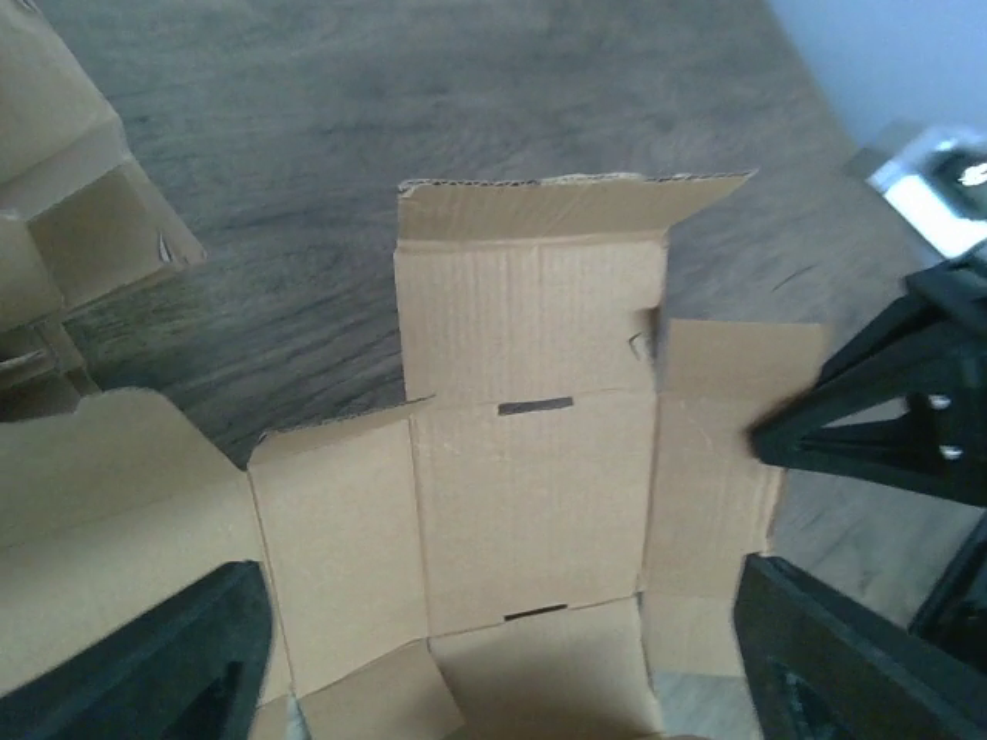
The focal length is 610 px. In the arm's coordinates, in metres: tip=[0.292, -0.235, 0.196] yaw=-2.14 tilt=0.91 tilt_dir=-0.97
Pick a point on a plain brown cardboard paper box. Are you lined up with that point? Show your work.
Plain brown cardboard paper box: pixel (468, 546)
Spot straight below the gripper: (312, 608)
Gap right in the picture: about 0.054 m
Gap up in the picture: about 0.023 m
Picture right, in the arm's axes = (cos(yaw), sin(yaw)) = (cos(-2.14), sin(-2.14)) = (-0.539, -0.842)
Picture up, in the arm's axes = (-sin(yaw), cos(yaw)) = (0.842, -0.539)
Move = gap right * picture right + gap up * picture up = 0.054 * (-0.539, -0.842) + 0.023 * (0.842, -0.539) = (-0.010, -0.058) m
Target = tip + move = (0.292, -0.235) + (-0.010, -0.058) = (0.282, -0.293) m
Distance to move = sqrt((-0.010)^2 + (-0.058)^2) = 0.059 m
Lined up (within 0.02 m)? 0.059 >= 0.02, so no
